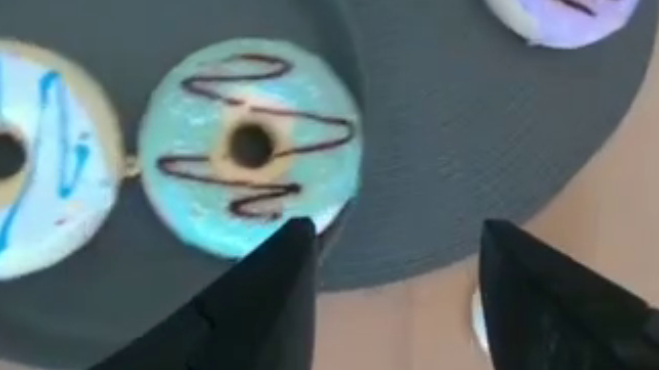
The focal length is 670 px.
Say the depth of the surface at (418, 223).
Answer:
286 mm
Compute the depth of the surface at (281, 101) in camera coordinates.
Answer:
239 mm
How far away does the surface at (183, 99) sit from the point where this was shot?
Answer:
236 mm
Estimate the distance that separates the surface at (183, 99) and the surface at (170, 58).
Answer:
35 mm
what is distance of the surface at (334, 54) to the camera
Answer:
270 mm
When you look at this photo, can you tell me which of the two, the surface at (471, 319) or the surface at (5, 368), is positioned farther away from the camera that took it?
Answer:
the surface at (471, 319)
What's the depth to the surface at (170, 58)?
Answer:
262 mm
